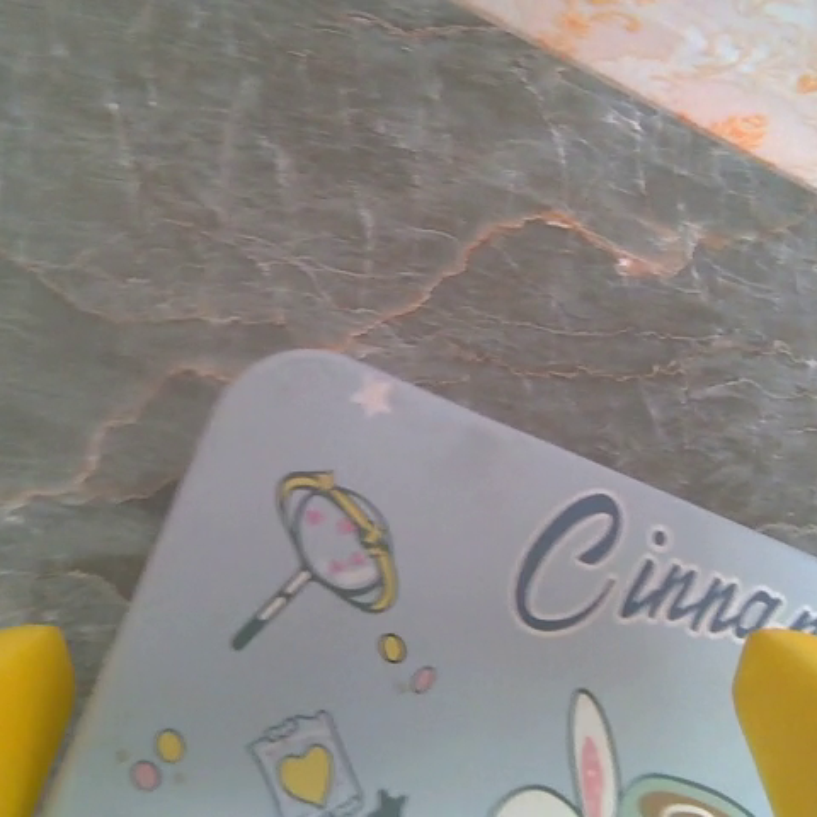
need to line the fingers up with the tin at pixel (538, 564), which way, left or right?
right

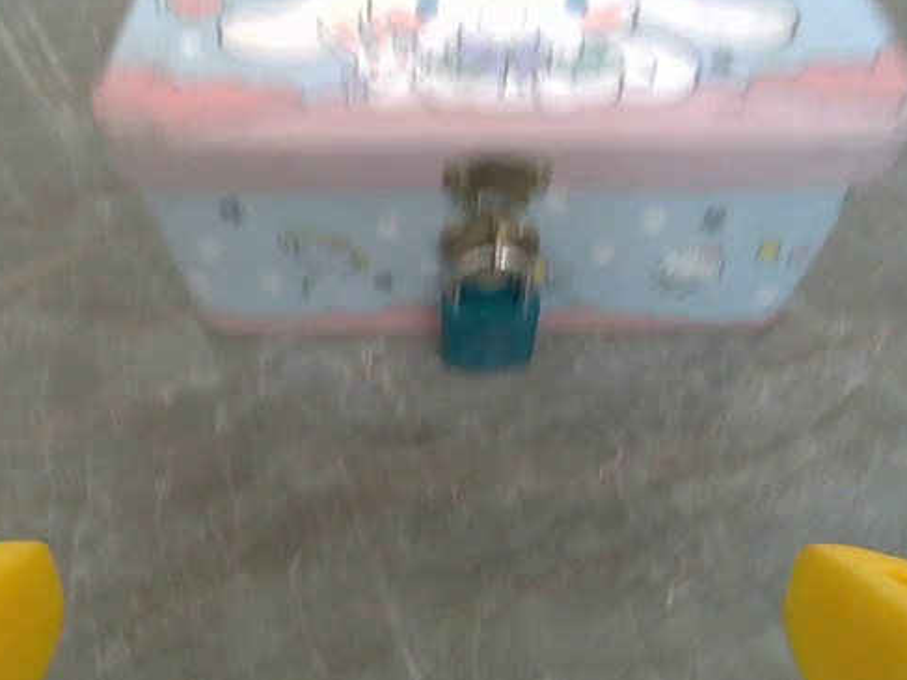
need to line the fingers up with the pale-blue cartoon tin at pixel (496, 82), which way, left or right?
right

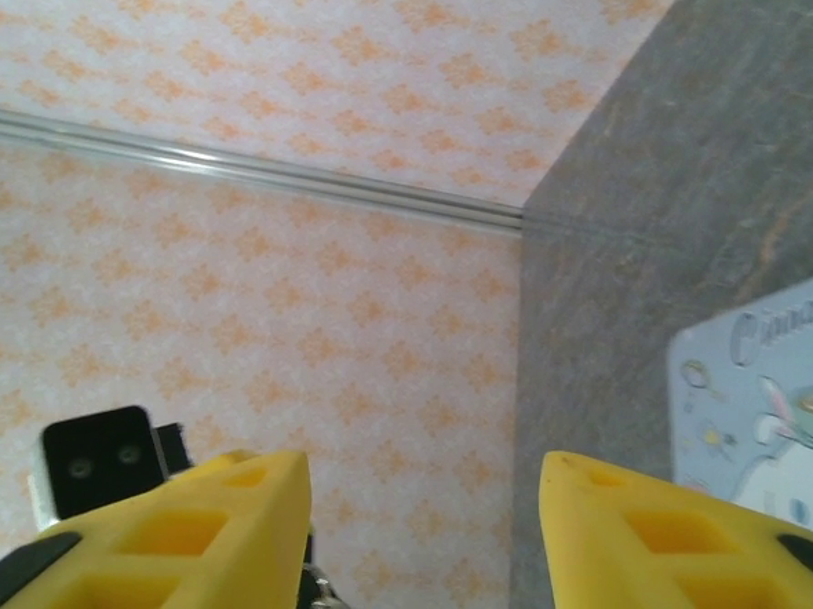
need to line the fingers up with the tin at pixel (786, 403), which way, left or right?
right

